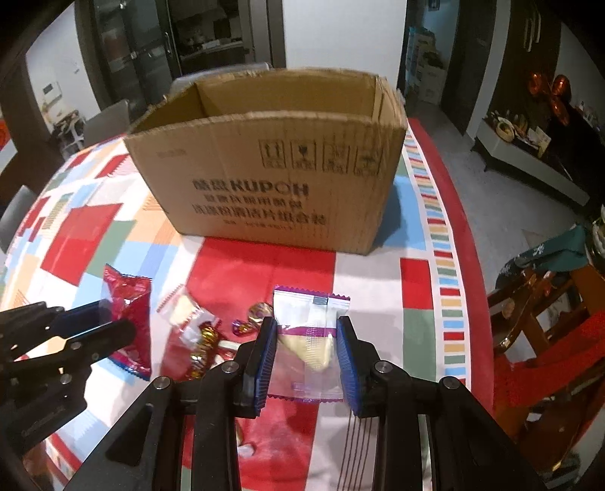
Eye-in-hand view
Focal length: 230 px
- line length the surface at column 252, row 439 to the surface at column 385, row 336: 15 centimetres
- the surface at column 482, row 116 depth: 145 centimetres
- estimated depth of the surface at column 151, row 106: 118 centimetres
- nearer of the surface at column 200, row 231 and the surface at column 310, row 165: the surface at column 310, row 165
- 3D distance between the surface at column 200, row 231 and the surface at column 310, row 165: 16 centimetres
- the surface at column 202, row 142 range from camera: 14 centimetres
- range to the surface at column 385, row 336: 20 centimetres
